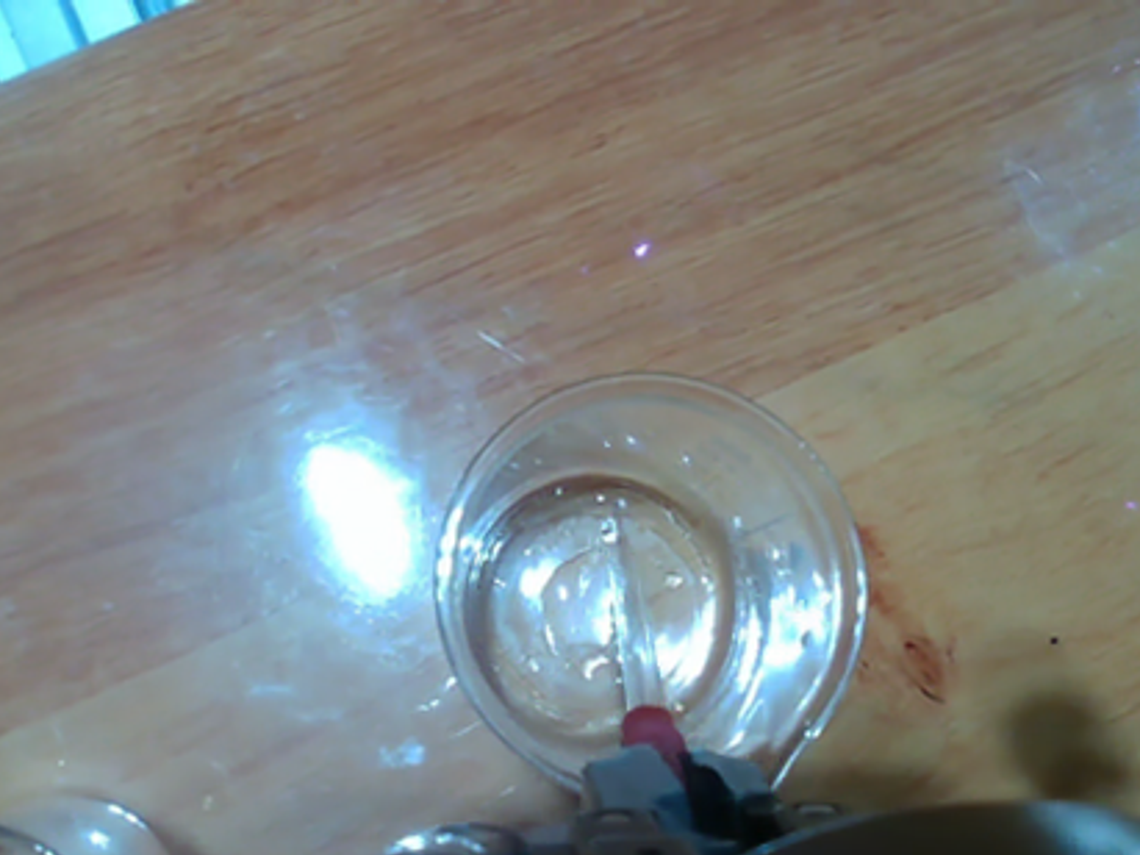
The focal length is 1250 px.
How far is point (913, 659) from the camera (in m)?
0.33
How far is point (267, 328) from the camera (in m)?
0.34
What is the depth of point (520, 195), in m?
0.34
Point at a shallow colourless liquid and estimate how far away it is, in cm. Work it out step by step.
Position in the image: (597, 598)
Opposite edges: (470, 609), (730, 609)
Size in pixels = 730 - 470 = 260 px
True size ≈ 6.9 cm
Depth = focal length · true size / size in pixels = 1250 · 6.9 / 260 = 33.2 cm
